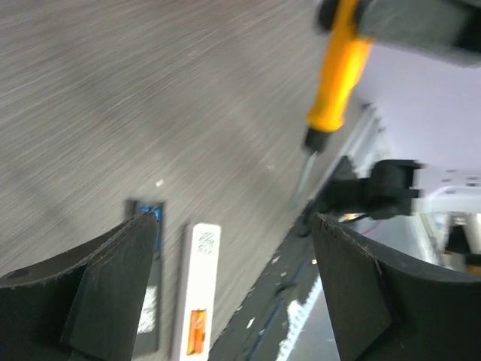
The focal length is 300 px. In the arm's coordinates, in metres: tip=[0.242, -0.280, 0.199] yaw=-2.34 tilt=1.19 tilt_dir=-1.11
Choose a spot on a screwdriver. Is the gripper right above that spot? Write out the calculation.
Screwdriver: pixel (337, 74)
Where the gripper would land: (112, 227)
Gap right in the image ≈ 0.018 m
Gap up in the image ≈ 0.063 m
Image right, in the arm's axes = (cos(yaw), sin(yaw)) = (cos(-2.34), sin(-2.34)) = (-0.696, -0.718)
Image up, in the arm's axes = (-sin(yaw), cos(yaw)) = (0.718, -0.696)
Move = gap right × image right + gap up × image up = 0.018 × (-0.696, -0.718) + 0.063 × (0.718, -0.696) = (0.033, -0.057) m
New position = tip + move = (0.242, -0.280) + (0.033, -0.057) = (0.275, -0.337) m
Length of the move = √(0.033² + (-0.057)²) = 0.066 m
Lined up (within 0.02 m)? 0.066 ≥ 0.02, so no
